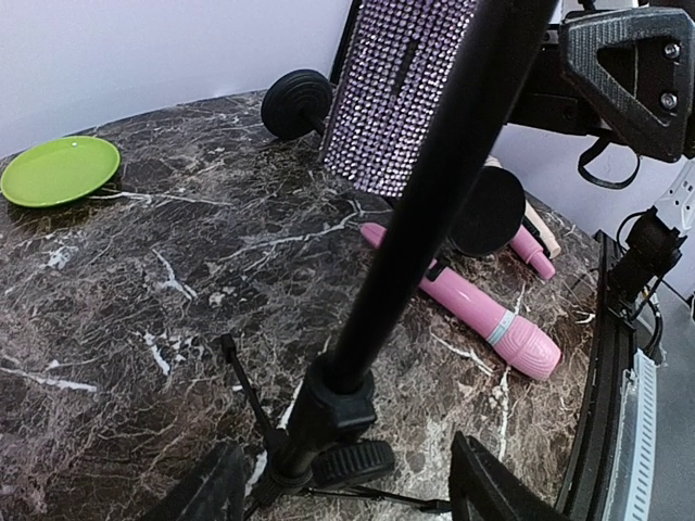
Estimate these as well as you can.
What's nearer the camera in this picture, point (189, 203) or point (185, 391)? point (185, 391)
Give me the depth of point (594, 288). 479 mm
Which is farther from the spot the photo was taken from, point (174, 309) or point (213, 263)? point (213, 263)
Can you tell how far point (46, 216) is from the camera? 300 mm
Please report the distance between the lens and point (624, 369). 361 mm
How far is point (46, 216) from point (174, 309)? 192 mm
